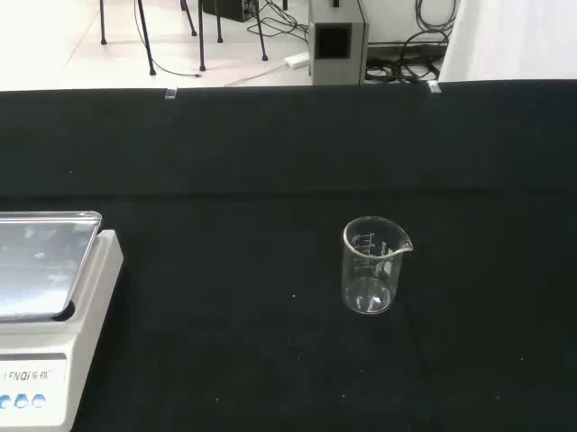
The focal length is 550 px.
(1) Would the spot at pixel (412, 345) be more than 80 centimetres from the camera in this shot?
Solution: no
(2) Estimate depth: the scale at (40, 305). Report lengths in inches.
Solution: about 21.6 inches
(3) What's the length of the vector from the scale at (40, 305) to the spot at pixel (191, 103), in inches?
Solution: about 21.6 inches
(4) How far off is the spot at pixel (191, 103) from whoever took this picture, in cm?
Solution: about 100.6 centimetres
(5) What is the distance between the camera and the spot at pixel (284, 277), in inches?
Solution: about 26.9 inches
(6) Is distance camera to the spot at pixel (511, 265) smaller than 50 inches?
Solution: yes
